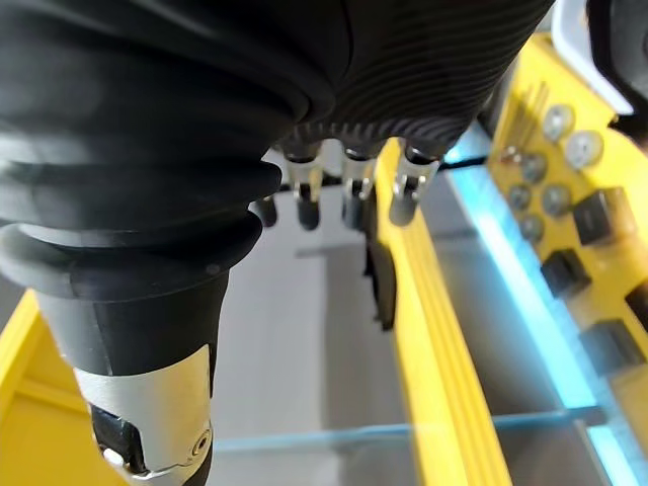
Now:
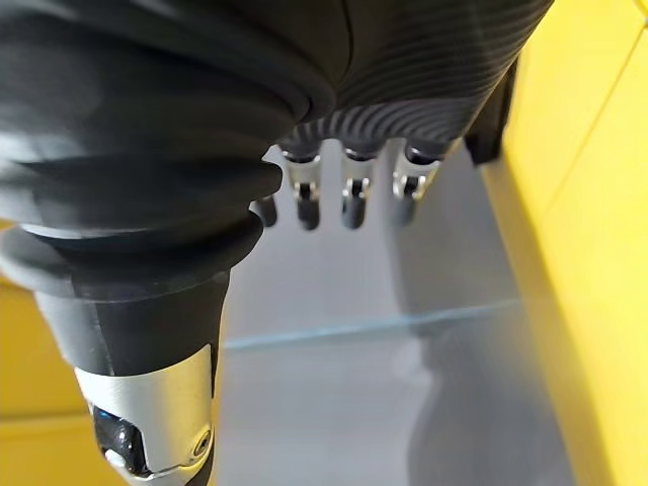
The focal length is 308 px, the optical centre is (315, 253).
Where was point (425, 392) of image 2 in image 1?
out of view
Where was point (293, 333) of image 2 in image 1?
[224, 441]
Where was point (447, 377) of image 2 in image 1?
out of view
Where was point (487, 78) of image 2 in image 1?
on the gripper
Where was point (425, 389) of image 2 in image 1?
out of view
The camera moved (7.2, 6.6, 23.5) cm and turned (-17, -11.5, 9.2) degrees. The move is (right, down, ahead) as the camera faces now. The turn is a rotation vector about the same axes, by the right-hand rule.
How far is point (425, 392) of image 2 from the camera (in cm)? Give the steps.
Match in image 1: out of view, so can't triangulate
Depth ~ 81.9 cm
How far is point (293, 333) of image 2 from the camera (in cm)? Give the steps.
Match in image 1: (224, 441)
Lens distortion: small
With the camera's turn undone = (224, 441) rotated by (17, 11.5, -9.2) degrees = (315, 334)
Parallax in x = 315 - 293 = 22 px
Pixels from centre = 315 - 315 = 0 px
Depth = (focal length * move right - pixels from centre * move ahead) / parallax = (308 * 7.2 - 0 * 23.5) / 22 = (2217.6 - 0) / 22 = 2217.6 / 22 = 100.8 cm
